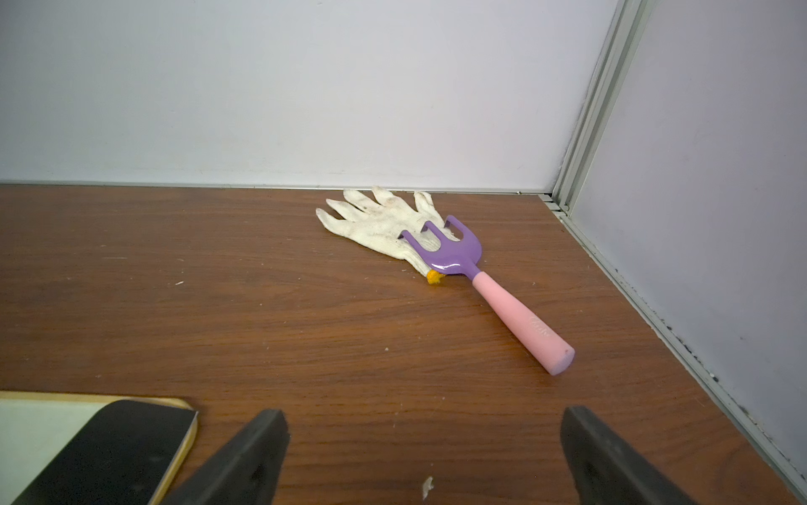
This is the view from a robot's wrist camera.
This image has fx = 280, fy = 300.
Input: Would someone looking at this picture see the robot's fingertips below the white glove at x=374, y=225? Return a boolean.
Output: True
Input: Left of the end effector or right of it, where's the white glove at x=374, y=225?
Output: Left
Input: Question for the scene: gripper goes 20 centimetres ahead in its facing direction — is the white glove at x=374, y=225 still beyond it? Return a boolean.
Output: True
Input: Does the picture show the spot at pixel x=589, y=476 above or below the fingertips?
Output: Below
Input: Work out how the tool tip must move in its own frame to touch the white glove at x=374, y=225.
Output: Left by 5.3 centimetres / down by 5.0 centimetres / forward by 28.9 centimetres
